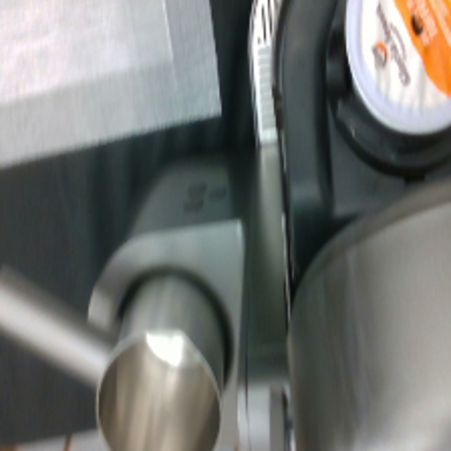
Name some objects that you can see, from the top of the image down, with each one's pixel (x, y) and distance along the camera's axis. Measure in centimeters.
- white paper sheet: [81, 73], 48.6 cm
- metal cup: [162, 385], 44.1 cm

